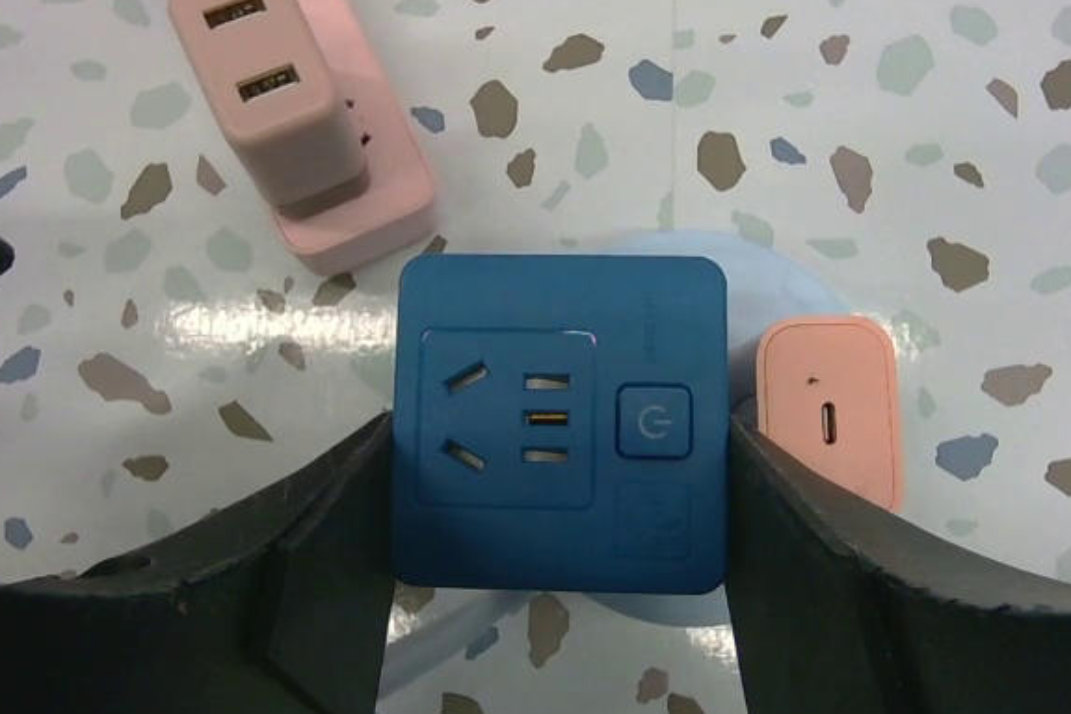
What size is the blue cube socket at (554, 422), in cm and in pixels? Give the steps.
Physical size: about 5.8 cm
Endpoints: (395, 421), (728, 425)
Size in pixels = sqrt((728 - 395)^2 + (425 - 421)^2) = 333 px
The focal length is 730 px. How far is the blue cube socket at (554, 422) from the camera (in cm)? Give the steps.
Distance = focal length * physical size / size in pixels = 730 * 5.8 / 333 = 12.7 cm
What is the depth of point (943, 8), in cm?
22.8
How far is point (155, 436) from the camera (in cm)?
21.5
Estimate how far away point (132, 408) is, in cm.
21.6
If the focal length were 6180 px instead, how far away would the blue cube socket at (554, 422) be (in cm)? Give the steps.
Distance = focal length * physical size / size in pixels = 6180 * 5.8 / 333 = 107.6 cm
